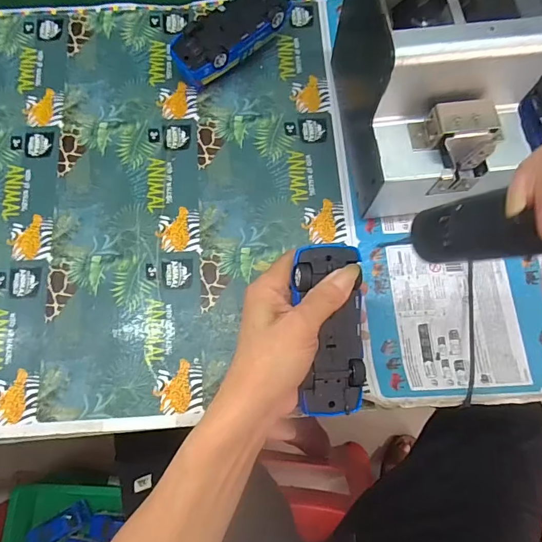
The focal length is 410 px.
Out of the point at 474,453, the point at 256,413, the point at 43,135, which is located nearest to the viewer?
the point at 256,413

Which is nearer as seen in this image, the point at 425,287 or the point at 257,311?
the point at 257,311

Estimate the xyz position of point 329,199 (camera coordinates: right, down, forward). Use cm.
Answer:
(5.8, -7.0, 40.2)

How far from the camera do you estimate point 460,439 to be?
1.792ft

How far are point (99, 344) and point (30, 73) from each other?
0.307m

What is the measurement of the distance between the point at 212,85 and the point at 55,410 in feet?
1.153

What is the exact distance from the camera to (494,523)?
487 mm

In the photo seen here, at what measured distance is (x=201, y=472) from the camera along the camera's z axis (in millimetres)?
281

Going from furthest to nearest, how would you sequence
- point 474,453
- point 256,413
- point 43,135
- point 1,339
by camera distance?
point 474,453 → point 43,135 → point 1,339 → point 256,413

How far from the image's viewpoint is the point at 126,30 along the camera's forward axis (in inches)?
17.58

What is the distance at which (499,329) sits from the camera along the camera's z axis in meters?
0.373

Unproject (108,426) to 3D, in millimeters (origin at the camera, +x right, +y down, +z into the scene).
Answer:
(-137, 131, 342)

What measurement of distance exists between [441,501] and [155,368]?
1.288 ft

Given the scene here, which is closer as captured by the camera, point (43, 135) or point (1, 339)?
point (1, 339)

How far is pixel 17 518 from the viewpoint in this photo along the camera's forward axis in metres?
0.860

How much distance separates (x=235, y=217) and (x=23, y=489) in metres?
0.863

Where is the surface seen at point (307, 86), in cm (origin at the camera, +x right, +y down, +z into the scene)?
(3.9, -19.8, 43.8)

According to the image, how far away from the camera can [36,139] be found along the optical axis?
0.411 meters

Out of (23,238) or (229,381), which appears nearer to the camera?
(229,381)

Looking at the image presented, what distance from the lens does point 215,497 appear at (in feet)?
0.952

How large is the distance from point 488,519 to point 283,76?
55.4cm

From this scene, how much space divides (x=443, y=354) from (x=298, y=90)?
302 mm

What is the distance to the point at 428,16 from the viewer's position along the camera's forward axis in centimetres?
34.0
